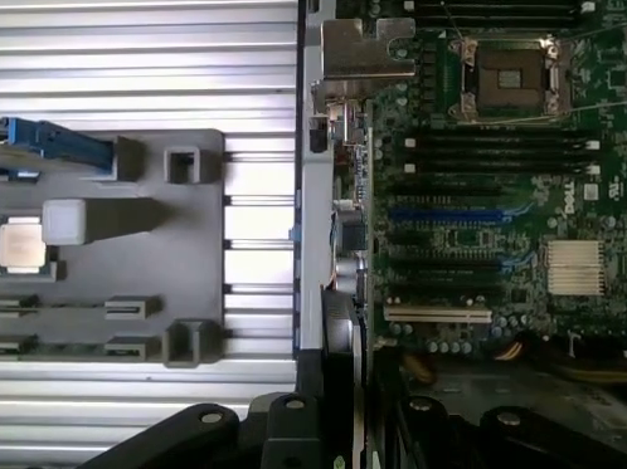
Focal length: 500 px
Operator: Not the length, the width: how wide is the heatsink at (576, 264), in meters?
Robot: Somewhere near 0.044 m.
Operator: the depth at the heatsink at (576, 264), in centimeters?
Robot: The depth is 39.6 cm.
